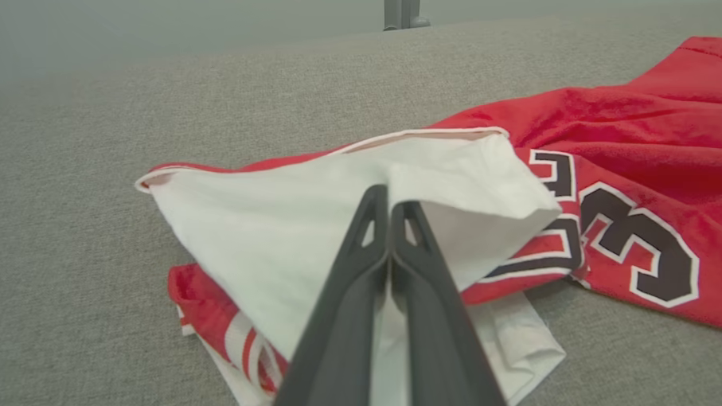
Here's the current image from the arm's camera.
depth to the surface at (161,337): 18.0 centimetres
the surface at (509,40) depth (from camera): 35.9 centimetres
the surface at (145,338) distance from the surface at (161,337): 0.7 centimetres
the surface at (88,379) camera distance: 17.1 centimetres
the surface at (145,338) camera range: 18.0 centimetres
